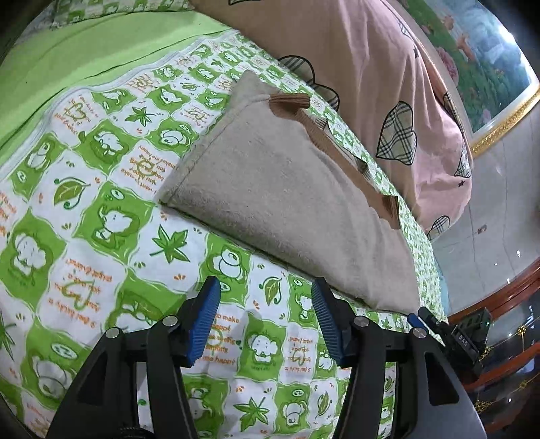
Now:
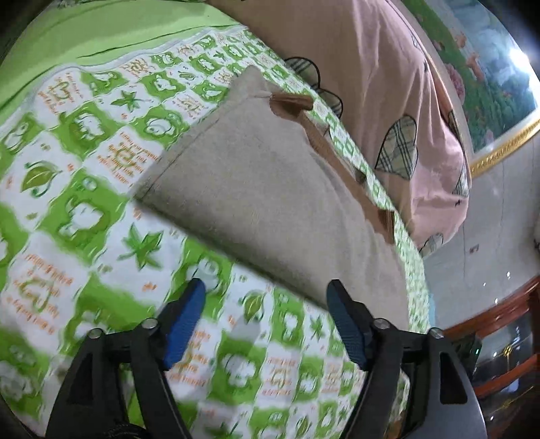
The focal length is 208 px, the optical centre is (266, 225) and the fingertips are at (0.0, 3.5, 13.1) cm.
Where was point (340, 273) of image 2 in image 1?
[348, 259]
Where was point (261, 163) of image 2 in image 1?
[266, 162]
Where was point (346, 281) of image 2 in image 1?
[354, 264]
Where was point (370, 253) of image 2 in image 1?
[375, 239]
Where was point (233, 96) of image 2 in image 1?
[234, 103]
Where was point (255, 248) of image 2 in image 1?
[268, 239]
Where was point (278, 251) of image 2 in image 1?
[289, 242]
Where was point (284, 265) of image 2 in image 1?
[295, 253]
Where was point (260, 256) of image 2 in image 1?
[272, 246]
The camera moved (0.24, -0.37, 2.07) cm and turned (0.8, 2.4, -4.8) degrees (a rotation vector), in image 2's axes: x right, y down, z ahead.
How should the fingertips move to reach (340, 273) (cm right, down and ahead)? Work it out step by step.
In image 1: (348, 259)
Lens distortion: small
Corrected for the turn = (348, 259) rotated by (-0.8, -2.4, 4.8) degrees = (335, 268)
Shift in x = 335 − 340 = -5 px, too small to triangulate
Depth ≈ 22.5 cm
Right of the camera ≈ 8.6 cm
Down from the camera ≈ 5.5 cm
Offset = (right, down, depth) − fingertips = (8.6, 5.5, 22.5) − (0.0, 3.5, 13.1) = (8.6, 2.0, 9.4) cm
If I closed now, would that point be between the fingertips? no
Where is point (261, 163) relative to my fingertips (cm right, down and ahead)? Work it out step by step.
In image 1: (266, 162)
Lens distortion: small
Corrected for the turn = (266, 162) rotated by (-0.8, -2.4, 4.8) degrees = (262, 165)
Shift in y = 165 − 163 = 2 px, too small to triangulate
Depth ≈ 19.2 cm
Right of the camera ≈ -0.5 cm
Down from the camera ≈ -6.0 cm
Offset = (right, down, depth) − fingertips = (-0.5, -6.0, 19.2) − (0.0, 3.5, 13.1) = (-0.5, -9.5, 6.1) cm
If I closed now, would that point be between the fingertips? no
